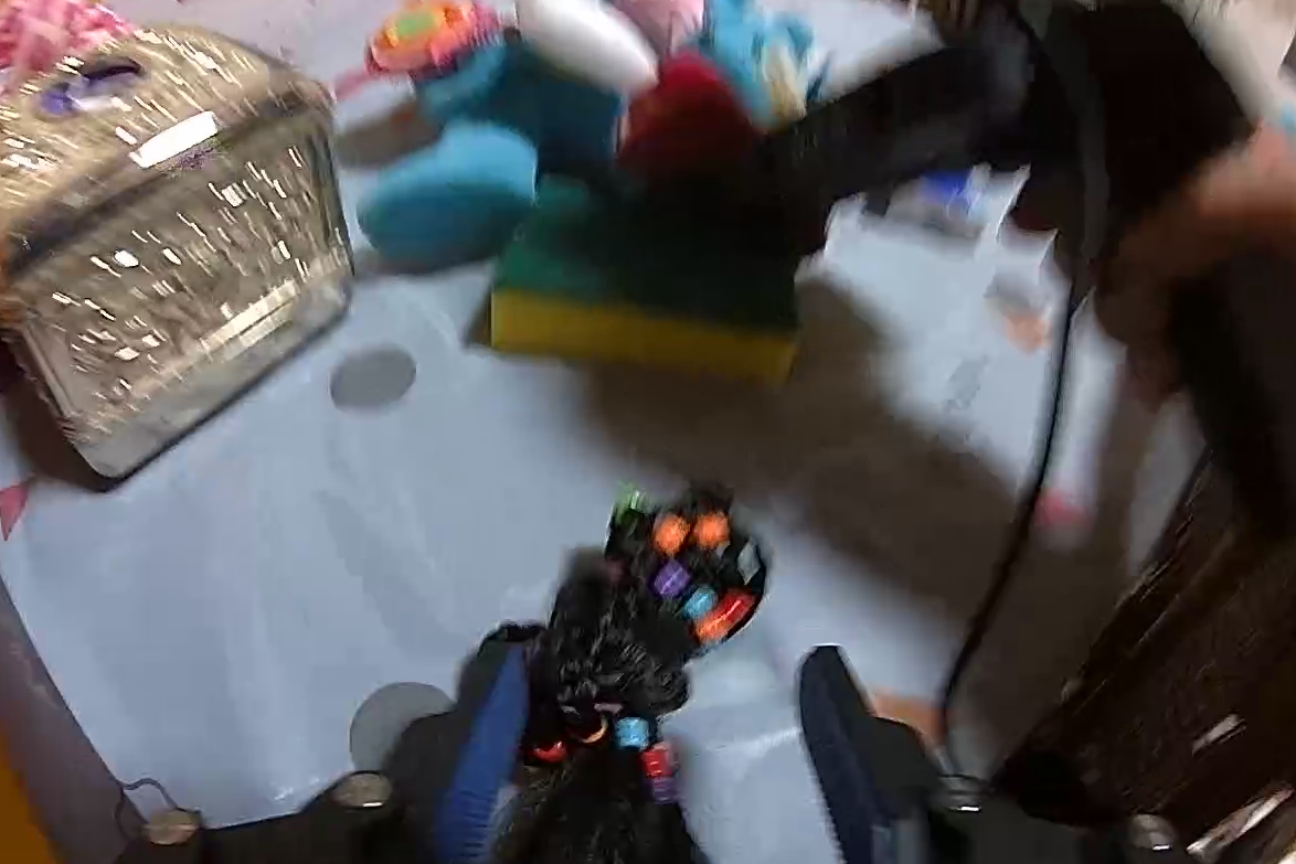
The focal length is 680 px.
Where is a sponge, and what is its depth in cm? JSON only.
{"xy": [593, 276], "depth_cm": 21.4}
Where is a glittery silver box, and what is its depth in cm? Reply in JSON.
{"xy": [157, 221], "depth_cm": 13.6}
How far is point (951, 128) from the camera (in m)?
0.12
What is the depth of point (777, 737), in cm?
16.4
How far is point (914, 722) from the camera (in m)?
0.17
